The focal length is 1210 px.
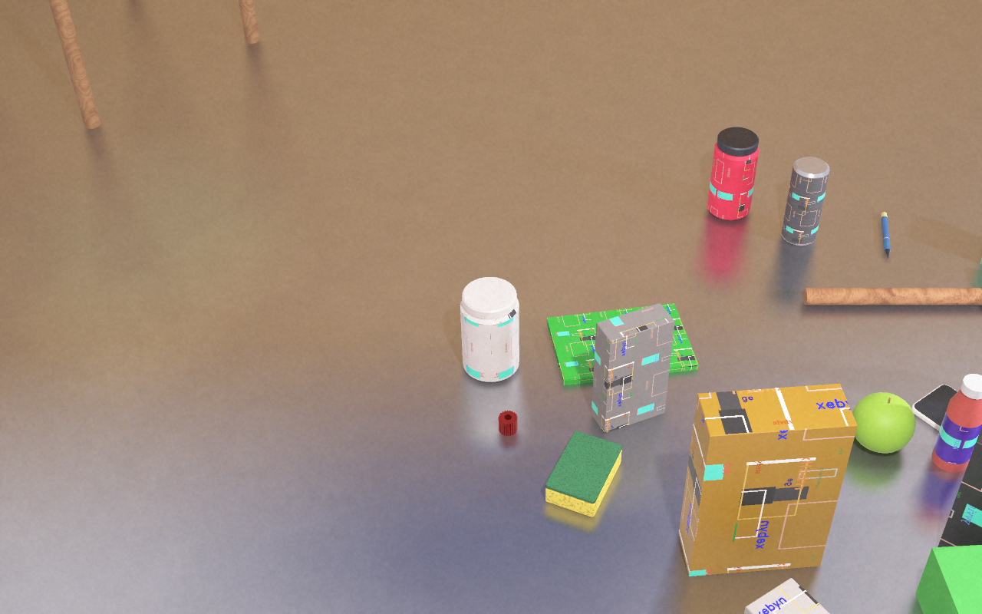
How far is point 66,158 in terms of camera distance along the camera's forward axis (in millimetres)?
2069

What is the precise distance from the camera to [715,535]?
1355 mm

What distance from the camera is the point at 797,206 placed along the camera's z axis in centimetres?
180.7

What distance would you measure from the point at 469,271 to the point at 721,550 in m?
0.631

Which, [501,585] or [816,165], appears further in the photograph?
[816,165]

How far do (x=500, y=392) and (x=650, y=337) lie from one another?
0.805 feet

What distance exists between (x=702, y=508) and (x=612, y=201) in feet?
2.427

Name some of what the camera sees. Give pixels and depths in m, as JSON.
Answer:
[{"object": "sponge", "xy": [583, 473], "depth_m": 1.481}, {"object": "box", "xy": [764, 477], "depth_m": 1.295}]

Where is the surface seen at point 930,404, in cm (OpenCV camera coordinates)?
(57.9, 12.8, 159.0)

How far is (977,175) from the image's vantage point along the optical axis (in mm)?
1984

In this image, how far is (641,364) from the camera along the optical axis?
1515 millimetres

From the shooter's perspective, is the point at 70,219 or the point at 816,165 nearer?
the point at 816,165

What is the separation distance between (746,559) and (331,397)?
58.7cm

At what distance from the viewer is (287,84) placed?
7.336ft

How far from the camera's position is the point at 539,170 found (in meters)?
2.016

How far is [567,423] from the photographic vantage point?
62.51 inches

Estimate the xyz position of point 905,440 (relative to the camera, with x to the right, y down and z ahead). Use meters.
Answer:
(0.515, 0.165, 1.502)

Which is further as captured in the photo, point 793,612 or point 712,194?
point 712,194
